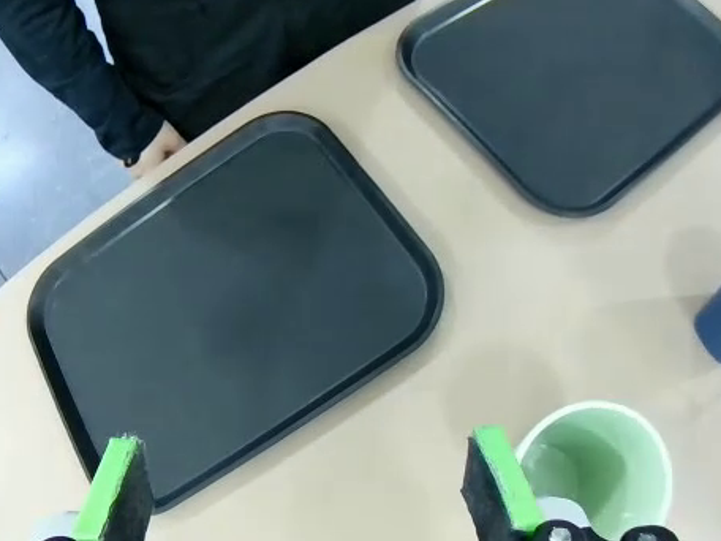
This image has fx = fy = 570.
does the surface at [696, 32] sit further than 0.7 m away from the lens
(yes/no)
No.
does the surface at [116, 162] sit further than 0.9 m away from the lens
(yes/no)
Yes.
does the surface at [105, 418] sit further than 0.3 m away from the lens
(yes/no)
Yes.
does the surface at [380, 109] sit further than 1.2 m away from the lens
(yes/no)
No.
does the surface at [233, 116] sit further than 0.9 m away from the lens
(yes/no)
No.
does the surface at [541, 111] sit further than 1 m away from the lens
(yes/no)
No.
